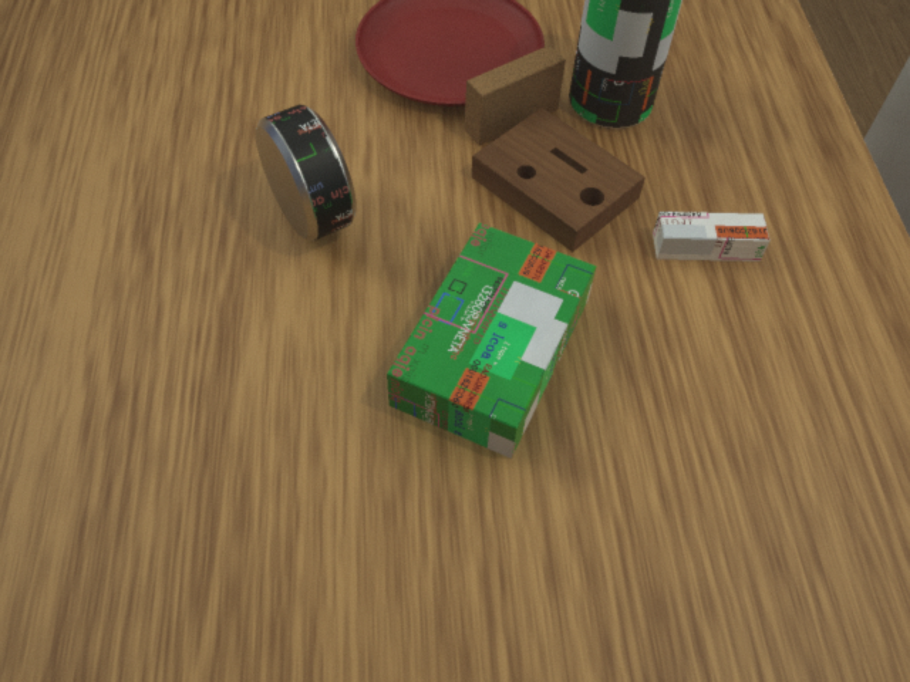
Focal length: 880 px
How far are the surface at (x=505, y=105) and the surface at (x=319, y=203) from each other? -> 0.177 m.
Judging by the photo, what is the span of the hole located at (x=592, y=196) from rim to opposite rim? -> 0.017 m.
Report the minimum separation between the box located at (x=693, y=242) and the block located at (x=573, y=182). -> 0.027 m.
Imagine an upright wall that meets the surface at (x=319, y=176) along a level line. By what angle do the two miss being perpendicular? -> 50°.
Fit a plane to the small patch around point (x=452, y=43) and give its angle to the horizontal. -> 0°.
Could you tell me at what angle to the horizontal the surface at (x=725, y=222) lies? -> 0°.
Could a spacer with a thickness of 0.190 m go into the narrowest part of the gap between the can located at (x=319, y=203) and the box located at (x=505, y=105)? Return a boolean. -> False
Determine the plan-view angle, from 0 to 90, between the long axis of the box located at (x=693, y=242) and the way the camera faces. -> 88°.
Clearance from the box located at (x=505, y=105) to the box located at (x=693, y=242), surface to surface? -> 0.136 m.
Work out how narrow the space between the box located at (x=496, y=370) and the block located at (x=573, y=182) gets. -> 0.035 m.
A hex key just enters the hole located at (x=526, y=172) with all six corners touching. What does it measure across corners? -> 0.014 m.
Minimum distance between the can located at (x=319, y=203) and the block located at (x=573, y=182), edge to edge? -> 0.100 m.
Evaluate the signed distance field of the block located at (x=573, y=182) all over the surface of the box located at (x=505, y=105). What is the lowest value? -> 0.009 m.
